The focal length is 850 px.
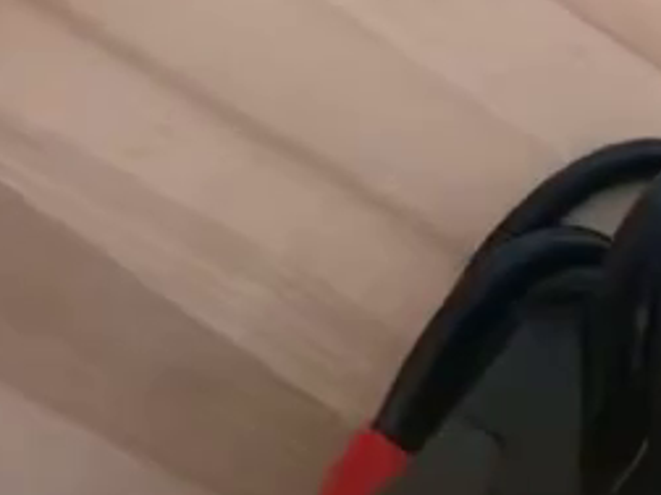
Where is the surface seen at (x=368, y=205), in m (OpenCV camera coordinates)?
(0.005, -0.005, 0.108)

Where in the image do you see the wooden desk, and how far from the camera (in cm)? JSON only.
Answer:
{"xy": [211, 32], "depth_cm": 11.0}

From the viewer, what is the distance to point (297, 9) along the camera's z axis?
0.108 m

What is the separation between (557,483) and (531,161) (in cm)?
5.3

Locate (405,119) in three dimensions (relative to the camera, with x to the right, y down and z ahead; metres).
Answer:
(0.010, -0.016, 0.107)

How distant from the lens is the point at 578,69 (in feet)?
0.341

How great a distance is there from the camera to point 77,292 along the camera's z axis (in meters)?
0.115

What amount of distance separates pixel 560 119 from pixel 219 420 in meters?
0.057

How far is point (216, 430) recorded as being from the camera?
0.368 ft

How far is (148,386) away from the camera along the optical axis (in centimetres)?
11.4

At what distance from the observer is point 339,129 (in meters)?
0.108

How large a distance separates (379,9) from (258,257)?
0.035 meters

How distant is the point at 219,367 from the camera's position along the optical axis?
4.42 inches

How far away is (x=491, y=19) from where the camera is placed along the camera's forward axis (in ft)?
0.345
